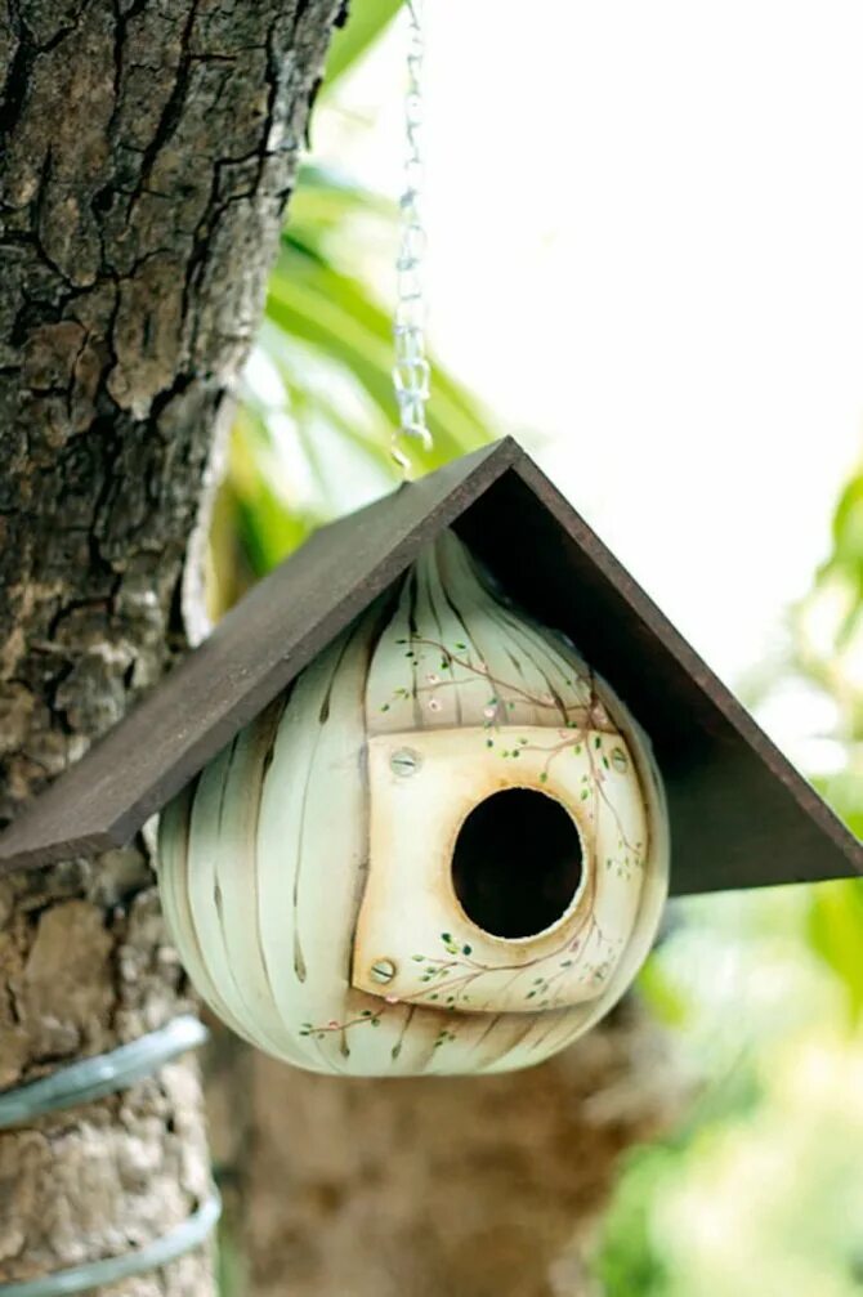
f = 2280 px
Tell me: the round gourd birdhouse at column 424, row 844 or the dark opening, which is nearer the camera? round gourd birdhouse
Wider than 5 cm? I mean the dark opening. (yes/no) no
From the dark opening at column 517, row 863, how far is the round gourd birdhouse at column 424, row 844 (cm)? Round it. 9
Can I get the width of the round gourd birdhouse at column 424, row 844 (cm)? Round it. 13
